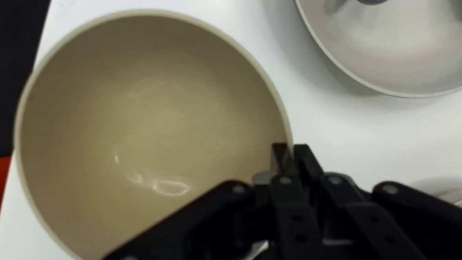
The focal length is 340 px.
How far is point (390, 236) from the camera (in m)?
0.090
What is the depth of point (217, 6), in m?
0.258
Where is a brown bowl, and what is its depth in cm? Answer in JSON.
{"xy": [143, 101], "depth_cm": 22.9}
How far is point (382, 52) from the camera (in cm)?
28.0
